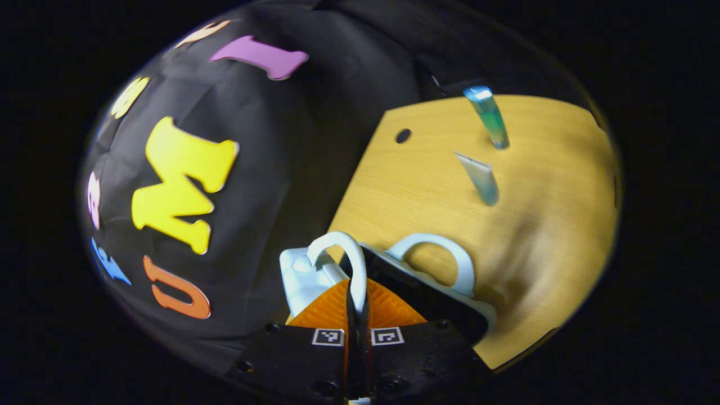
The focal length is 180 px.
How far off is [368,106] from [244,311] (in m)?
0.95

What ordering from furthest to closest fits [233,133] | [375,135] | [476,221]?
[375,135], [233,133], [476,221]

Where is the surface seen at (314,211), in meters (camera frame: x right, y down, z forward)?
(-0.135, 0.025, 0.515)

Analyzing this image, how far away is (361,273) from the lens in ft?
0.36

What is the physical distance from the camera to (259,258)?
18.08 inches

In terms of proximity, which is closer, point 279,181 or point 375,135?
point 279,181

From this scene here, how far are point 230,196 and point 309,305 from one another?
433 mm

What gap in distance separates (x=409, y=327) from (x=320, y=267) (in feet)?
0.36

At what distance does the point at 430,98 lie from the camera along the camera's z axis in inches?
23.11

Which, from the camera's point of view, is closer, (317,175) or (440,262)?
(440,262)

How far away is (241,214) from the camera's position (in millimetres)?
407

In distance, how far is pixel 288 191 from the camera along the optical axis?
459 millimetres

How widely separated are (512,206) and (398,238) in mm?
253

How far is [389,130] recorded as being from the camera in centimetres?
54.5

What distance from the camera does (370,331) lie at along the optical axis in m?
0.07

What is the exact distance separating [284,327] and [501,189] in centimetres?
35.3

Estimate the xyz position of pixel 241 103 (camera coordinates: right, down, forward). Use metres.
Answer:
(-0.311, -0.299, 0.317)

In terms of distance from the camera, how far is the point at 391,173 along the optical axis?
47.6 cm

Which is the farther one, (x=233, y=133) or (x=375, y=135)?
(x=375, y=135)

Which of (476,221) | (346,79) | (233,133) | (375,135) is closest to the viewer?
(476,221)

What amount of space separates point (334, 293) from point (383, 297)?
0.03 metres

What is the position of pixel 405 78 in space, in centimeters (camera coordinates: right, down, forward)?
(17.5, -54.1, 49.9)

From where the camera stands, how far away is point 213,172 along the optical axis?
1.115 feet
